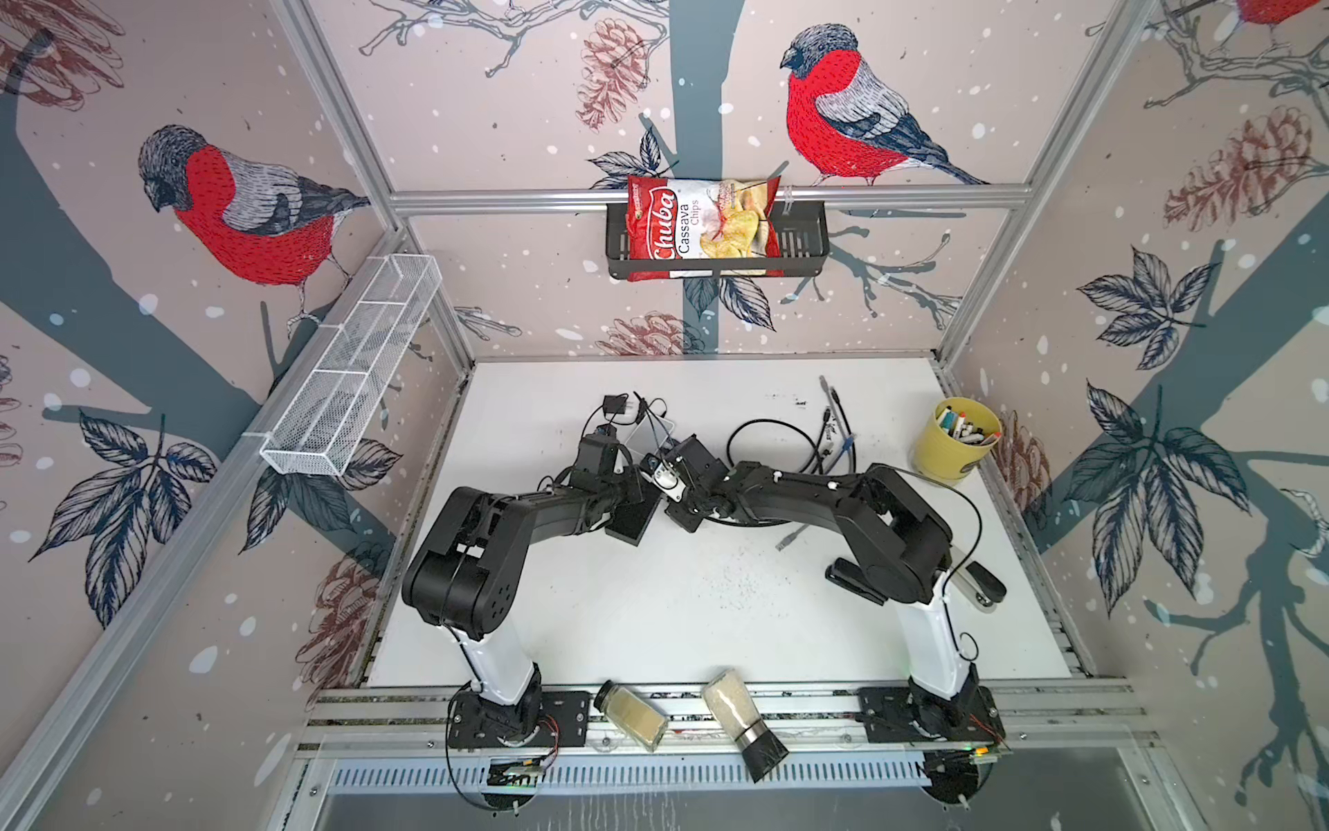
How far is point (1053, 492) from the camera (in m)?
0.93
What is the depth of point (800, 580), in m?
0.88
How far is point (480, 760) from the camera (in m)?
0.72
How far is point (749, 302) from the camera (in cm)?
119.2
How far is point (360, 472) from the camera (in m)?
0.89
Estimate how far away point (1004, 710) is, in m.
0.76
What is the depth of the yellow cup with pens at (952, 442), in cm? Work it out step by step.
Real size: about 17.8 cm
Endpoints: (922, 480), (981, 405)
Size in pixels = sqrt((981 - 922)^2 + (480 - 405)^2) = 95 px
Focal length: about 500 px
Depth = focal length * real size / size in pixels = 500 * 17.8 / 95 = 93.7 cm
